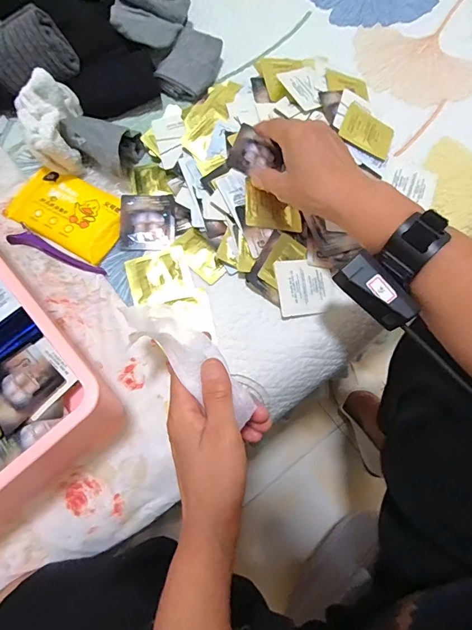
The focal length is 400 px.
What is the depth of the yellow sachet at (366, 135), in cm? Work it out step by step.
Opposite edges: (343, 120), (390, 146)
True span ≈ 6.6 cm
Apparent span = √((390 - 343)² + (146 - 120)²) = 54 px
Distance from the camera = focal length · true span / apparent span = 400 · 6.6 / 54 = 48.9 cm
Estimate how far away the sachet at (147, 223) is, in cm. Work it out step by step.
Opposite edges: (120, 223), (175, 223)
True span ≈ 6.1 cm
Apparent span = 175 - 120 = 55 px
Distance from the camera = focal length · true span / apparent span = 400 · 6.1 / 55 = 44.4 cm
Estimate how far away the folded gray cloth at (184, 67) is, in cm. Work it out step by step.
Opposite edges: (213, 35), (170, 97)
True span ≈ 9.5 cm
Apparent span = √((213 - 170)² + (97 - 35)²) = 75 px
Distance from the camera = focal length · true span / apparent span = 400 · 9.5 / 75 = 50.7 cm
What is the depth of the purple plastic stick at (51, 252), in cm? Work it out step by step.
Opposite edges: (6, 236), (106, 272)
True span ≈ 11.3 cm
Apparent span = √((106 - 6)² + (272 - 236)²) = 106 px
Distance from the camera = focal length · true span / apparent span = 400 · 11.3 / 106 = 42.6 cm
